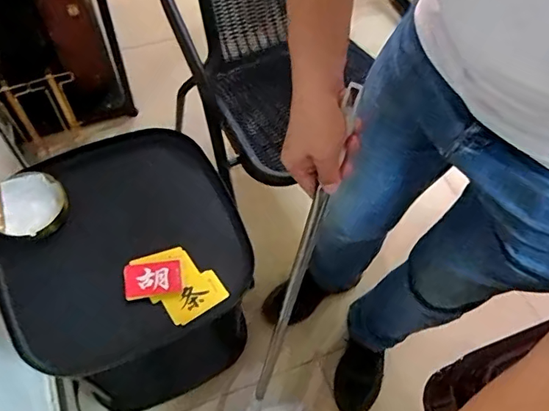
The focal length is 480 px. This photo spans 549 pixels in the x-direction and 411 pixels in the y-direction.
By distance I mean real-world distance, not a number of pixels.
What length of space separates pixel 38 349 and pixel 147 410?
520 mm

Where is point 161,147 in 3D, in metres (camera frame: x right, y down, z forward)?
(-0.205, -0.106, 0.858)

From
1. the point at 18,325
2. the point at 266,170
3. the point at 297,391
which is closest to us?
the point at 18,325

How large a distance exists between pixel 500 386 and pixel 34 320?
24.46 inches

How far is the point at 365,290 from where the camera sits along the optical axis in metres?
1.250

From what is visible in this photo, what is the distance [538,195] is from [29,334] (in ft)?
2.293

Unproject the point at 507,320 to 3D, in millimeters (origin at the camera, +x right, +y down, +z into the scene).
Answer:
(558, 276, 1151)

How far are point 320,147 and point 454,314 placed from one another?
499 mm

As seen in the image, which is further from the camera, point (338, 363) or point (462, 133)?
point (338, 363)

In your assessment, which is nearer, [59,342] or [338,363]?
[59,342]

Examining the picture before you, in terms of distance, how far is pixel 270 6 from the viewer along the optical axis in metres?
1.136

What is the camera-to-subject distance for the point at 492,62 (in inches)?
16.45

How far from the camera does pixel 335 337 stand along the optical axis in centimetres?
122.2

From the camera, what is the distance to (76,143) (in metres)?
1.469

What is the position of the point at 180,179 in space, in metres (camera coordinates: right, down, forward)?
(-0.166, -0.046, 0.836)

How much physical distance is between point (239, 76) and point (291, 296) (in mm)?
614

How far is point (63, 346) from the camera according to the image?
0.685 m

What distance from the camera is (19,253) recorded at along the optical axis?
73.0cm

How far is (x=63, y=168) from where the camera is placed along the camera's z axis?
813 millimetres

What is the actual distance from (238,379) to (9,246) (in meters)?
0.653

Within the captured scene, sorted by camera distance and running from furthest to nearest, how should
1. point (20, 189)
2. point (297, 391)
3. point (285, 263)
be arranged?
point (285, 263) → point (297, 391) → point (20, 189)

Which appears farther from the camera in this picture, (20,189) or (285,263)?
(285,263)

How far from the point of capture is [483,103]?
0.534m
